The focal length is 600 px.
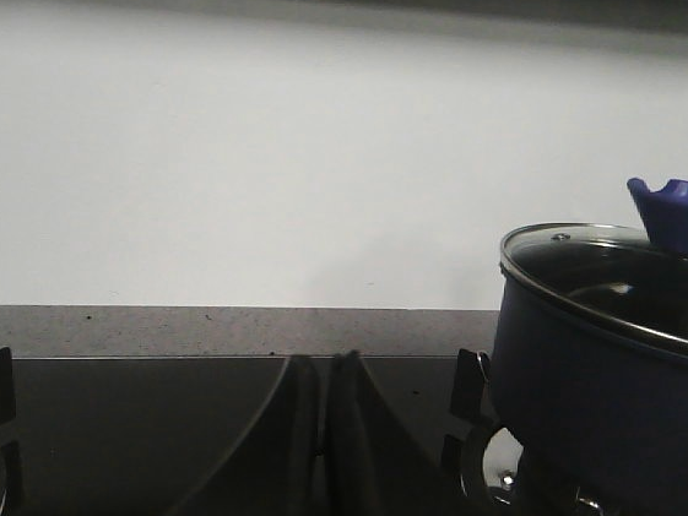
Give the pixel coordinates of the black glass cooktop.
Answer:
(178, 423)

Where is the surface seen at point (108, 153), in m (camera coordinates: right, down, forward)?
(-0.197, -0.087, 0.499)

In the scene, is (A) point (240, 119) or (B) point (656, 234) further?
(A) point (240, 119)

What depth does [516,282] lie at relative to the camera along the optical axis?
1.006 ft

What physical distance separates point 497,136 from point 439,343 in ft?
0.639

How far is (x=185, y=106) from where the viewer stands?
49.5 centimetres

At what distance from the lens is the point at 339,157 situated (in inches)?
21.08

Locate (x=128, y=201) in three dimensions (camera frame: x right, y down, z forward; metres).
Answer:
(-0.187, -0.049, 0.518)

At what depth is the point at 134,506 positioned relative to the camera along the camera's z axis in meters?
0.339

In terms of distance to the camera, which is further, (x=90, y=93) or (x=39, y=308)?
(x=39, y=308)

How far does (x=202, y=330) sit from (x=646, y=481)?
0.360 metres

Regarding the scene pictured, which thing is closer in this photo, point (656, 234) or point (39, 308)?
point (656, 234)

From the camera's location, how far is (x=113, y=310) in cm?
54.1

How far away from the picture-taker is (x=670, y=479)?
0.877ft

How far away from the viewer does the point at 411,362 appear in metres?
0.503

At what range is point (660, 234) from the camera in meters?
0.300

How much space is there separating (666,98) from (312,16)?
33.7cm

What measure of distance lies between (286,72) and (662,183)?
37.9 centimetres

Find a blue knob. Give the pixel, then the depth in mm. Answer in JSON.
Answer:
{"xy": [678, 208], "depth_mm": 281}

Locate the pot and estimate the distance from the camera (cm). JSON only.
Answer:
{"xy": [601, 398], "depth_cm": 27.3}
